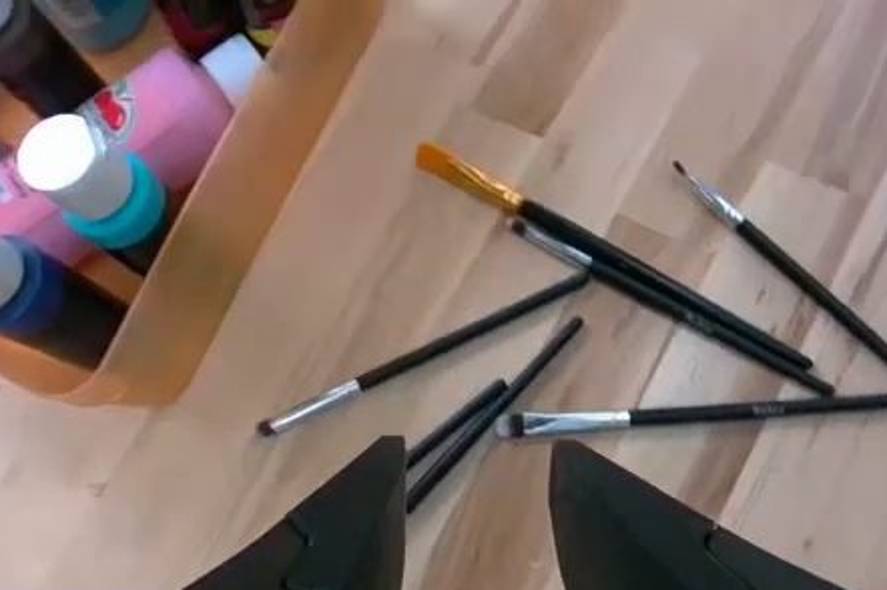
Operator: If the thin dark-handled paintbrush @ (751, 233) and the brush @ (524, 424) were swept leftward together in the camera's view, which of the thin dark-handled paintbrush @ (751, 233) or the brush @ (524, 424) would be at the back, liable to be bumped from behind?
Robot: The thin dark-handled paintbrush.
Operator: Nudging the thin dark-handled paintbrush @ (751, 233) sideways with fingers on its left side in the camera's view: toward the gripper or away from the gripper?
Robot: Away from the gripper.
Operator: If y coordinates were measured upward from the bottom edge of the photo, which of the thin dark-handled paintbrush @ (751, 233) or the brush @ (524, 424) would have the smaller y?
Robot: The brush.
